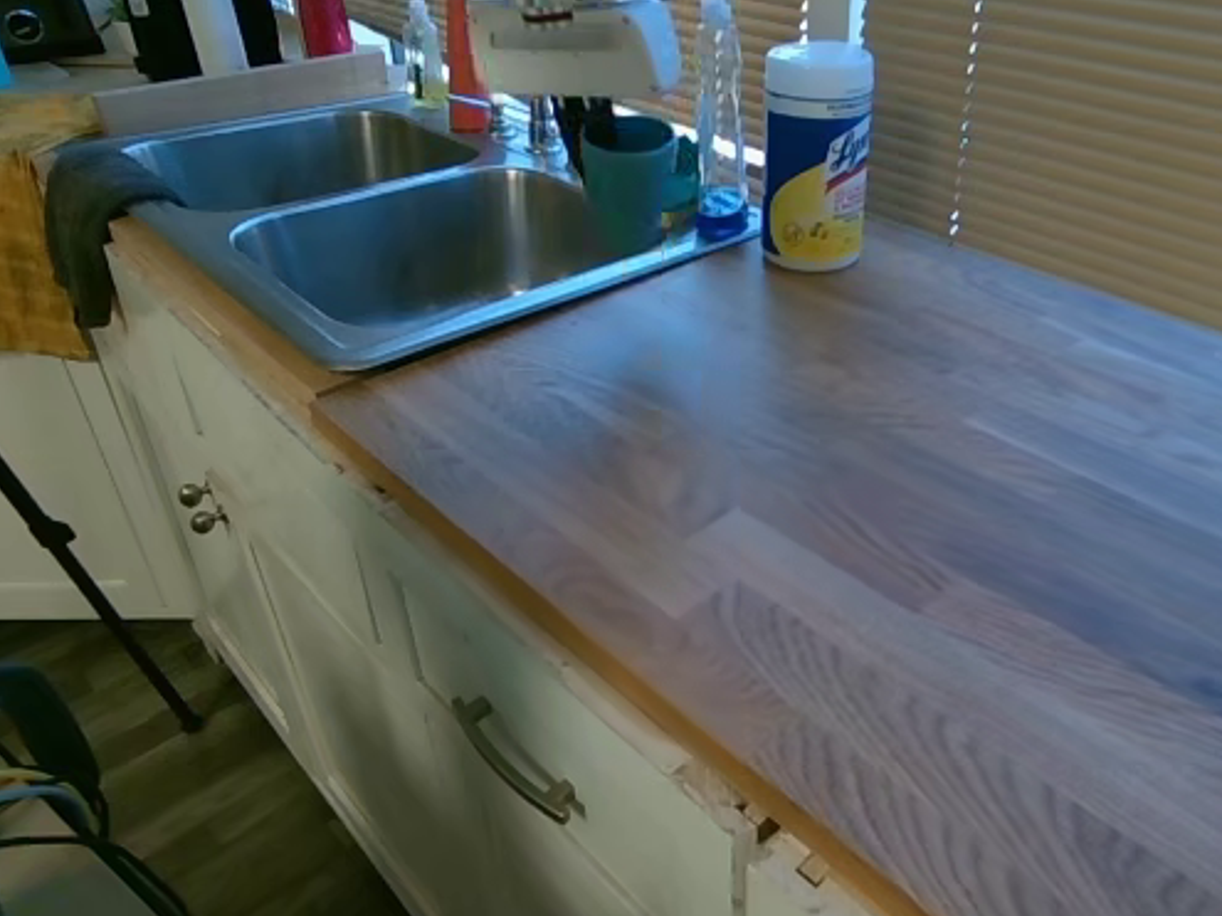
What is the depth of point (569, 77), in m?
0.81
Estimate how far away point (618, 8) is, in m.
0.74
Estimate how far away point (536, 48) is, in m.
0.81
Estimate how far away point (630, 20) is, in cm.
74.4
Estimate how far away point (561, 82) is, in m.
0.82
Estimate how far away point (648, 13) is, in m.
0.75
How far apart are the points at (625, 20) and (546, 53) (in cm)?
9.7
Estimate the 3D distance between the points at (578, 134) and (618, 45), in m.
0.10
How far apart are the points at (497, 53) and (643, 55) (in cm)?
15.6
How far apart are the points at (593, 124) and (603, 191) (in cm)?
6.1
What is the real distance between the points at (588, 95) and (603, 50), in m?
0.05
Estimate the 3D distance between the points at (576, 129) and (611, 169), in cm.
4.5
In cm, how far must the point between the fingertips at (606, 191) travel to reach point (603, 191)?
1.5
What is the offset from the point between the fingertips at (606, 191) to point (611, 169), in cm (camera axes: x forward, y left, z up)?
-1.9, -0.7, 1.5
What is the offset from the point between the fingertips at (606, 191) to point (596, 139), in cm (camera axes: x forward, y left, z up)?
-4.3, 0.3, 3.5
